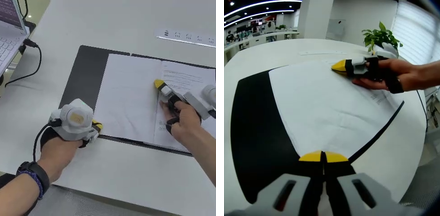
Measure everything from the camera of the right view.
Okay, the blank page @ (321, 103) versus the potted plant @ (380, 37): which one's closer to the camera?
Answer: The nearer one is the blank page.
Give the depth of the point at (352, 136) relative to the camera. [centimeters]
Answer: I'd say 14.6 cm.
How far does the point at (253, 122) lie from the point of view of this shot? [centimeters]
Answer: The camera is 12.1 cm from the point at (253, 122).
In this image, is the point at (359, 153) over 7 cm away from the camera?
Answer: Yes.
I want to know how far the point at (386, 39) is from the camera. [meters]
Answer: Its depth is about 0.574 m.
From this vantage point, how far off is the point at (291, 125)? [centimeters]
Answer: Looks like 13.7 cm.
